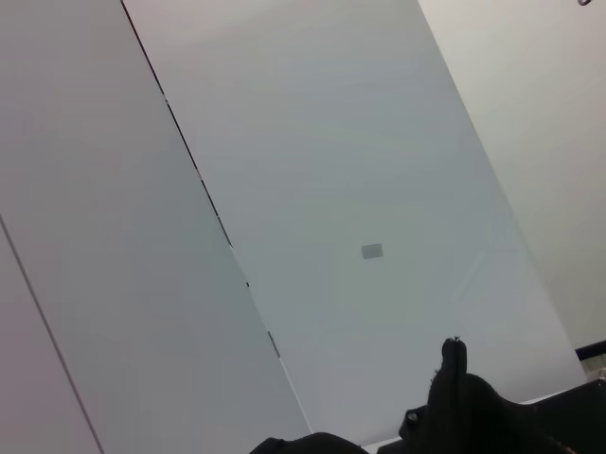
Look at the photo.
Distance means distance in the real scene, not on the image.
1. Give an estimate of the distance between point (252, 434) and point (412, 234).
0.362 m.
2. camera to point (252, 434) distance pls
0.774 m.
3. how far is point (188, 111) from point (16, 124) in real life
0.345 m.
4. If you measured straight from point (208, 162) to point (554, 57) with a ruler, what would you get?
1.518 m.
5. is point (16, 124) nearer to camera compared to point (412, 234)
Yes.
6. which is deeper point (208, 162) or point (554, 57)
Point (554, 57).
